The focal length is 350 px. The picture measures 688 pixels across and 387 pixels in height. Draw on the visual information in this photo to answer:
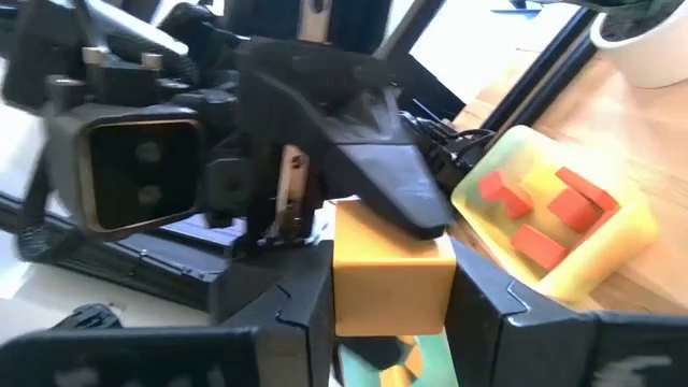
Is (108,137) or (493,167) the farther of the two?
(493,167)

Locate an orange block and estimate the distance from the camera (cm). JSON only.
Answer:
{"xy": [389, 277], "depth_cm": 8.9}

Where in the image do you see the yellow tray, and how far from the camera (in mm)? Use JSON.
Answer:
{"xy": [634, 220], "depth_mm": 292}

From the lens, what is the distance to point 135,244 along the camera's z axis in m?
0.49

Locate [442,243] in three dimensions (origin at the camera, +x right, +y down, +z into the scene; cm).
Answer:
(2.5, 1.3, 9.3)

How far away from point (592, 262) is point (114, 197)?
35.7 cm

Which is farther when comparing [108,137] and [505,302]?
[108,137]

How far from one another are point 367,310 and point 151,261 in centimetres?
49.2

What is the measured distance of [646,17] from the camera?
1.130 feet

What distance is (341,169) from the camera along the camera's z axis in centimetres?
11.1

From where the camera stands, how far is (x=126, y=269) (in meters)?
0.48

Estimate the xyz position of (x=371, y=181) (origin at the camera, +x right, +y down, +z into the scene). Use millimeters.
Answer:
(6, -4, 104)

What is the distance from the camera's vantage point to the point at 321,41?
0.443 feet

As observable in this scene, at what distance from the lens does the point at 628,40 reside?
0.35 metres

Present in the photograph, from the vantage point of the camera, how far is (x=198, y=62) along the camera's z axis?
131 millimetres

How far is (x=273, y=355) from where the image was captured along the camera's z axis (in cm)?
4.8

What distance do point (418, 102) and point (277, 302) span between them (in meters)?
0.86

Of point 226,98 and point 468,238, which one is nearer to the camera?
point 226,98

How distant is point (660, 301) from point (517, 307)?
1.057 ft
